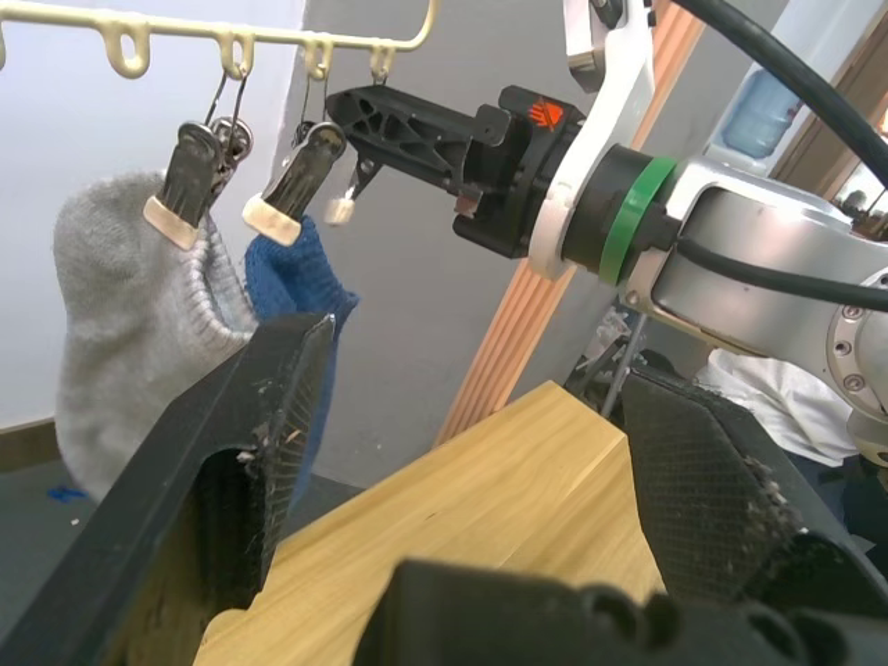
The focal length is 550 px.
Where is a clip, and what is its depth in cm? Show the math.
Location: (294, 197)
Edge pixels: (264, 235), (324, 122)
Size in the image = √((324 − 264)² + (235 − 122)²) = 128 px
True size ≈ 4.5 cm
Distance from the camera = focal length × true size ÷ size in the image = 550 × 4.5 ÷ 128 = 19.3 cm
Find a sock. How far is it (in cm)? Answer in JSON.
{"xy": [176, 329], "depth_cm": 19.9}
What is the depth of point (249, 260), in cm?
19.5
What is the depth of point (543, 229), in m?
0.177
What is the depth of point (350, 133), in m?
0.193
